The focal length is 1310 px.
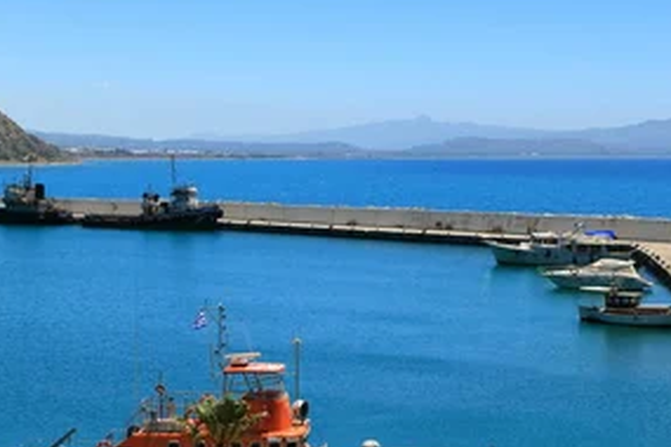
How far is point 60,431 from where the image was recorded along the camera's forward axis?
146ft

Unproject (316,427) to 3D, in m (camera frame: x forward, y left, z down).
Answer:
(45.93, 0.67, 7.08)

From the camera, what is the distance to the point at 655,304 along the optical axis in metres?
77.4

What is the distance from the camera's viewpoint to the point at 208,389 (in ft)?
171

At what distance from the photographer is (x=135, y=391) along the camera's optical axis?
51.6m

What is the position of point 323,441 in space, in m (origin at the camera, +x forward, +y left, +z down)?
(43.63, 0.41, 7.19)

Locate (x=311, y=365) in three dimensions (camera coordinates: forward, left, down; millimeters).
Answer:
(59262, 1080, 6400)

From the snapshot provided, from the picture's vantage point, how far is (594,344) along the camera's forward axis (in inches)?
2643

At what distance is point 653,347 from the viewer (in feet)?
216

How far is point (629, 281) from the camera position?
80.3 m

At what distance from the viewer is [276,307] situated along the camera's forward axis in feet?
262

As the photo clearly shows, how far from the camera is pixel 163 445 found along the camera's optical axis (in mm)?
33353
